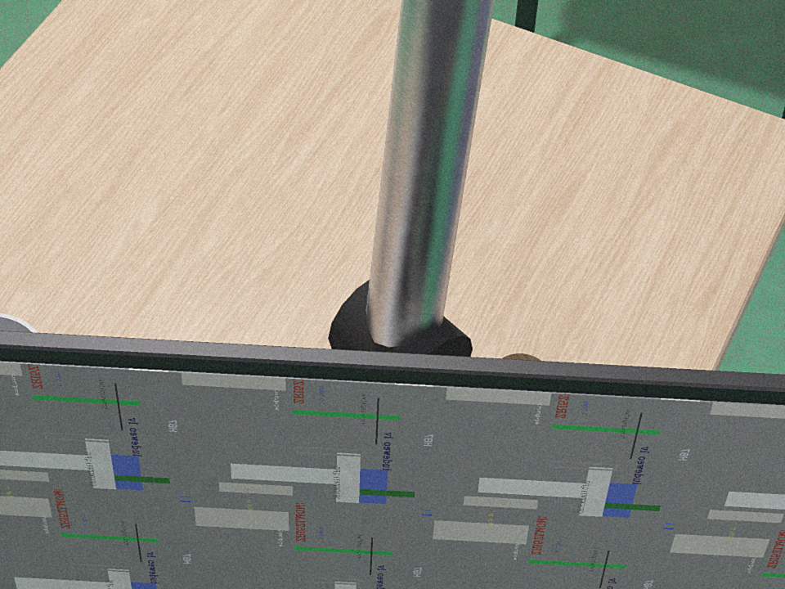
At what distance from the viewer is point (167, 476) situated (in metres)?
0.715

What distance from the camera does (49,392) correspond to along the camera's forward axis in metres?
0.675

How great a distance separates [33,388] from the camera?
26.51 inches

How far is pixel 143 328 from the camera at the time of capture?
129.8cm

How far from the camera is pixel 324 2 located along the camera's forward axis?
4.997 feet

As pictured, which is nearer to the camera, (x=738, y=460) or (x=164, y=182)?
(x=738, y=460)

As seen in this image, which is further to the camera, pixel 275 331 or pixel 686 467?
pixel 275 331

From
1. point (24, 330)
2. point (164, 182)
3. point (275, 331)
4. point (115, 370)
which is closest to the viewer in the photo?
point (115, 370)

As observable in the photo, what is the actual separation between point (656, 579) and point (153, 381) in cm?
23.5

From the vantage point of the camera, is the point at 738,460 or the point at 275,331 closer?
the point at 738,460

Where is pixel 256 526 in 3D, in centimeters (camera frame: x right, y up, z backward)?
(-5.6, -9.5, -74.1)

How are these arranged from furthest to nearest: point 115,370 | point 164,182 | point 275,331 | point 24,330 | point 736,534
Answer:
point 164,182
point 275,331
point 24,330
point 736,534
point 115,370

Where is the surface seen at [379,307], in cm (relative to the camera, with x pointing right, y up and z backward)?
(-0.8, -0.8, -104.1)

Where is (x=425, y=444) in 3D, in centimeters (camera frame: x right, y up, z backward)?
(1.3, -5.7, -69.0)

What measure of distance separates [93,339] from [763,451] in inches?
9.97

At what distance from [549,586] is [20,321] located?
542 mm

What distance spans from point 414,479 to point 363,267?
0.639 m

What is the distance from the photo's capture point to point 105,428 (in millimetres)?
692

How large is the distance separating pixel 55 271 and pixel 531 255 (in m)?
0.351

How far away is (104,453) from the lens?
705 millimetres

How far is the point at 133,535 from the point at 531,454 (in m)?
0.175

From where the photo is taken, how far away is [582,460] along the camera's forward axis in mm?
693

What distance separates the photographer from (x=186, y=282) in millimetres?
1326
